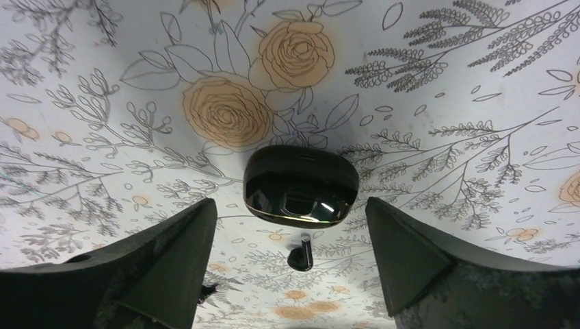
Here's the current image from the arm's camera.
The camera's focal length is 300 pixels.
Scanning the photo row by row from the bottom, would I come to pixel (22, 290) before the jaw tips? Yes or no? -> Yes
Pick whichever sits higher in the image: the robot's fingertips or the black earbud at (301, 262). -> The robot's fingertips
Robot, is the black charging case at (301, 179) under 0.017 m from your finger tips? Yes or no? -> No
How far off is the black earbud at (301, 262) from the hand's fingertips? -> 0.072 m
